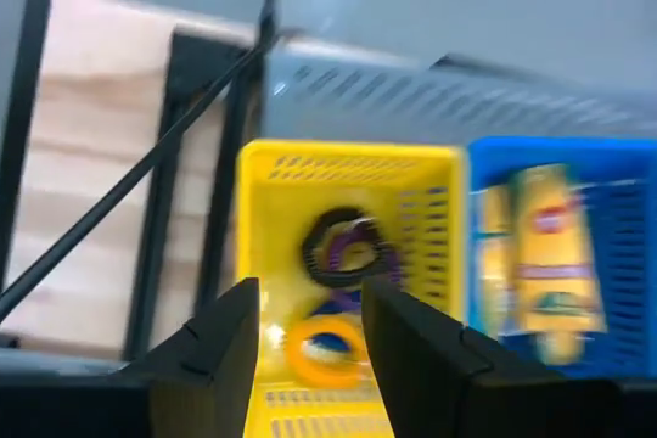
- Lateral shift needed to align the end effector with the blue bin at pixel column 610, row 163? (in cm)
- 21.2 cm to the right.
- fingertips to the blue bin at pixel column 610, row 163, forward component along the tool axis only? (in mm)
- 162 mm.
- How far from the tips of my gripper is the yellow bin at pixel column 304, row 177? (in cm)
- 13.6 cm.
